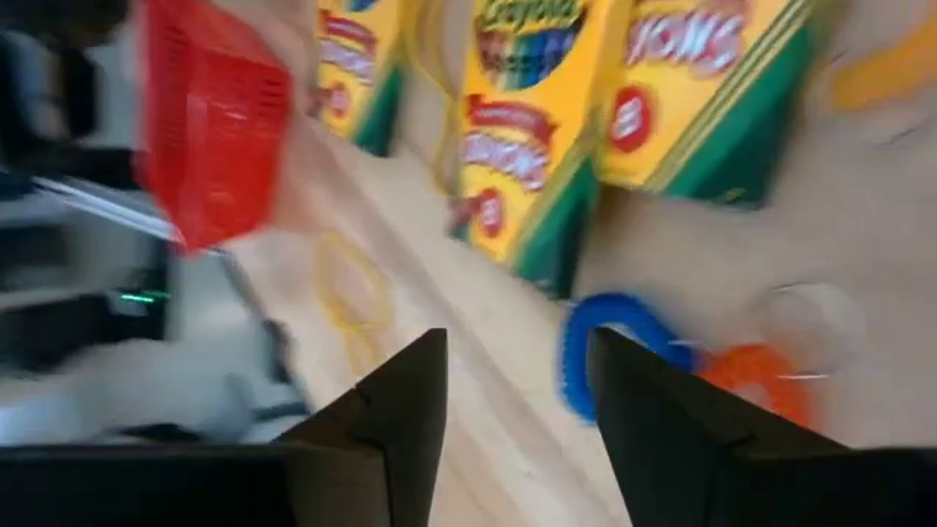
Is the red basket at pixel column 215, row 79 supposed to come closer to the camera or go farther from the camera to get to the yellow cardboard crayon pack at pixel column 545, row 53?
closer

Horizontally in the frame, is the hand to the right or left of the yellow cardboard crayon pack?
left

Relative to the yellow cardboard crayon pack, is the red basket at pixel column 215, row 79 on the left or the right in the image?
left

